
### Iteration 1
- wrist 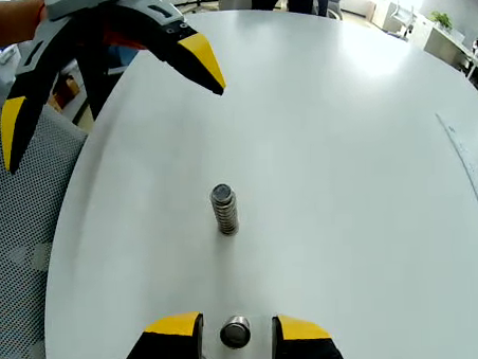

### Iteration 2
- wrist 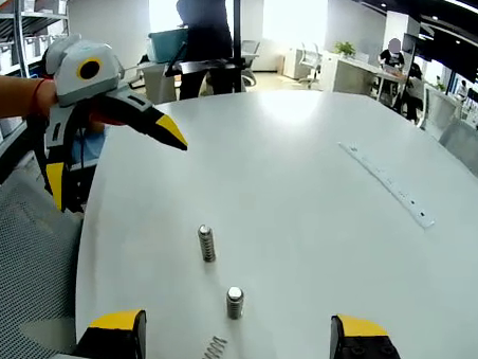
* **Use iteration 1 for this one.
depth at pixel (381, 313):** 0.14 m
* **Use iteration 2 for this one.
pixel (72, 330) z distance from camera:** 0.18 m
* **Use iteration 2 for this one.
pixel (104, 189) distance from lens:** 0.37 m
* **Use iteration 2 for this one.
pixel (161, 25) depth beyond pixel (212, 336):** 2.88 m
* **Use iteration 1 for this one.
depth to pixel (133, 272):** 0.16 m
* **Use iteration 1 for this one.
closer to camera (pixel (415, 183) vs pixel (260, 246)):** pixel (260, 246)
